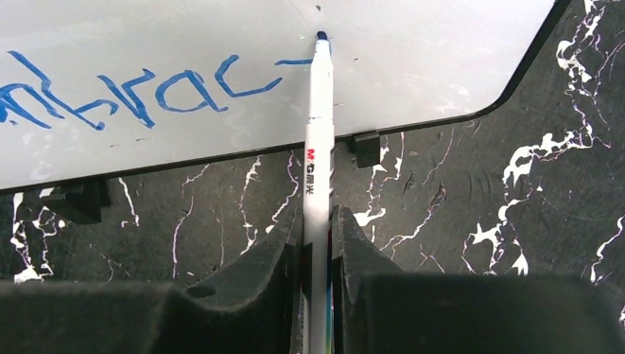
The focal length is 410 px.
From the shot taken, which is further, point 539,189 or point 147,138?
point 539,189

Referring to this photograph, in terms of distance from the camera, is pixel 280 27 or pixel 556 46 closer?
pixel 280 27

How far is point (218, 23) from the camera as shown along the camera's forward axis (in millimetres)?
127

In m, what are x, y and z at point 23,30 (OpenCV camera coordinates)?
(-0.084, -0.043, 0.123)

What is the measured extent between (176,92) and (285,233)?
0.08m

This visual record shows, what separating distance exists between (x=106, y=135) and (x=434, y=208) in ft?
0.61

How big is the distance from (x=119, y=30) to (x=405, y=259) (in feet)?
0.68

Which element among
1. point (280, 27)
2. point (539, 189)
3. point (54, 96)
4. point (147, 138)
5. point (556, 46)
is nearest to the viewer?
point (280, 27)

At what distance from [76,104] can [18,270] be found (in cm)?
15.2

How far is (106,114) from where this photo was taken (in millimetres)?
168

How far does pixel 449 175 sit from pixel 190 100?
0.16 meters

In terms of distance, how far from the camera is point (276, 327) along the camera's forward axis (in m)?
0.08

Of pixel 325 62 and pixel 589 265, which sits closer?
pixel 325 62

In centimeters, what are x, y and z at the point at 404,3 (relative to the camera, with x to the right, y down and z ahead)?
(2.9, -5.5, 12.6)

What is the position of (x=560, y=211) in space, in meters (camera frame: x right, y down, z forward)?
(0.164, 0.023, 0.260)

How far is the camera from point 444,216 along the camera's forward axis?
0.26 m

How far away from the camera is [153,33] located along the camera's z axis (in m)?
0.13

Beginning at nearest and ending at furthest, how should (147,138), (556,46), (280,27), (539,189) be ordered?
(280,27) → (147,138) → (556,46) → (539,189)

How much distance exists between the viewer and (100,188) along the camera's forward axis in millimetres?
246

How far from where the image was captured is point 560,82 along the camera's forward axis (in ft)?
0.79

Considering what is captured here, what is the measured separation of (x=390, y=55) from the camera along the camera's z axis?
151 millimetres

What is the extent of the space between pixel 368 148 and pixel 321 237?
0.09 m

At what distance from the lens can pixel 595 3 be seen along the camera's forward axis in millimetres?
232
